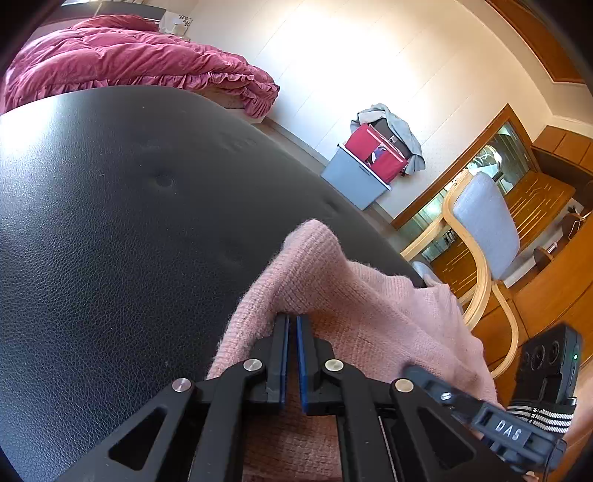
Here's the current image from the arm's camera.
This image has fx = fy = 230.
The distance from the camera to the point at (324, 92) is 1704 mm.
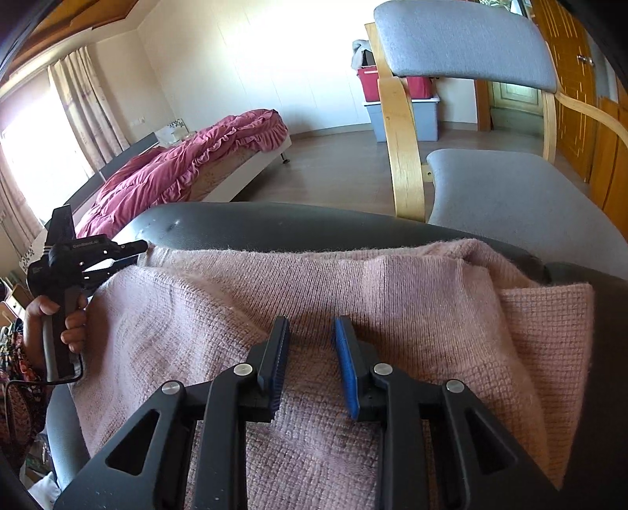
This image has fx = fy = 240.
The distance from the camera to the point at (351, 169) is 1433 mm.
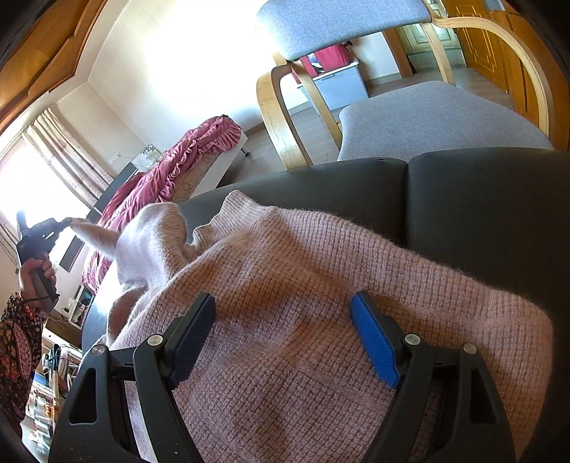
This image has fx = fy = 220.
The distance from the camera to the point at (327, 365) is 89 mm.
